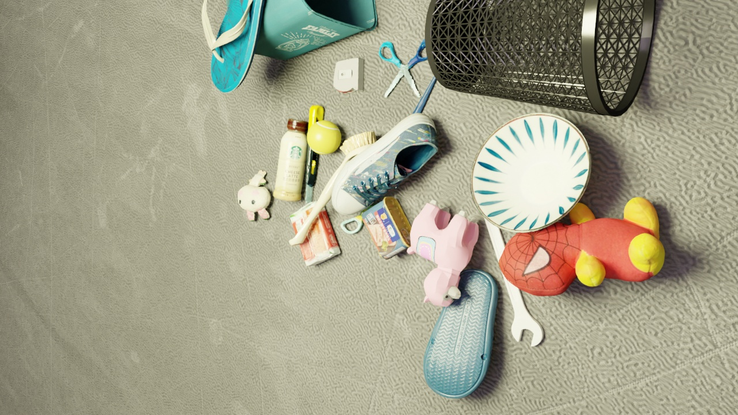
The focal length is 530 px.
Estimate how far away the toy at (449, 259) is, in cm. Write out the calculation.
Opposite edges: (462, 210), (433, 305)
Physical span across the view ≈ 16.0 cm
Span in the image = √((462 - 433)² + (305 - 210)²) = 99 px
Distance = focal length · physical span / span in the image = 530 · 16.0 / 99 = 85.7 cm
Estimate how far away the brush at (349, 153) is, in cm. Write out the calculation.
Opposite edges: (369, 132), (289, 244)
Physical span across the view ≈ 25.8 cm
Span in the image = √((369 - 289)² + (244 - 132)²) = 138 px
Distance = focal length · physical span / span in the image = 530 · 25.8 / 138 = 99.1 cm
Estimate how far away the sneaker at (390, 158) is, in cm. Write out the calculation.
Opposite edges: (332, 206), (435, 127)
Physical span across the view ≈ 22.3 cm
Span in the image = √((435 - 332)² + (206 - 127)²) = 130 px
Distance = focal length · physical span / span in the image = 530 · 22.3 / 130 = 90.9 cm
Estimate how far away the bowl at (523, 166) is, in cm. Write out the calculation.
Opposite edges: (472, 171), (590, 171)
Physical span across the view ≈ 17.3 cm
Span in the image = 590 - 472 = 118 px
Distance = focal length · physical span / span in the image = 530 · 17.3 / 118 = 77.7 cm
